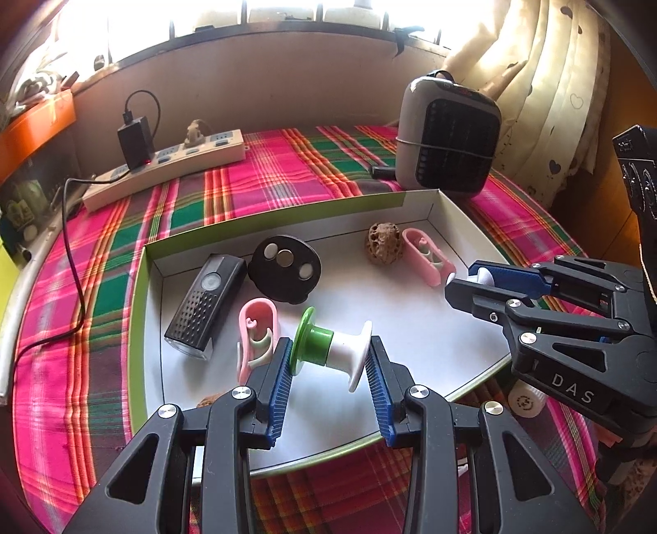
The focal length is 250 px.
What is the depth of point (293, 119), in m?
0.421
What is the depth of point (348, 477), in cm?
9.7
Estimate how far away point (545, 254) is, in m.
0.220
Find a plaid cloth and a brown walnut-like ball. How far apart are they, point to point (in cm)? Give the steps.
Plaid cloth: at (322, 493), depth ≈ 9.1 cm
Brown walnut-like ball: at (384, 247), depth ≈ 16.5 cm
Offset across the image ≈ 13.2 cm
Depth offset = 16.5 − 9.1 = 7.4 cm
Total distance = √(offset across the image² + depth offset²) = √(13.2² + 7.4²) = 15.1 cm
